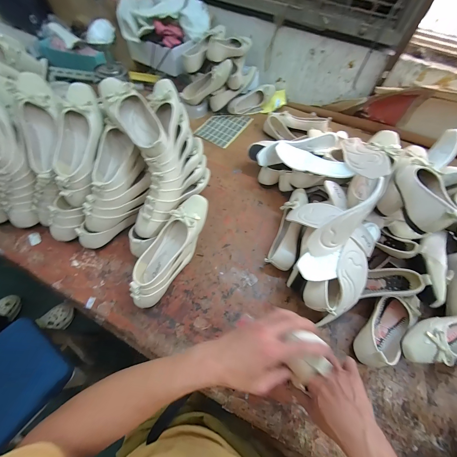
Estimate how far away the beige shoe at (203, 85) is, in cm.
89.1
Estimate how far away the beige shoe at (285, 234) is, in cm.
61.3
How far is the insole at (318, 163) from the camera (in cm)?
60.2
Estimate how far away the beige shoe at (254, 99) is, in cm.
99.1
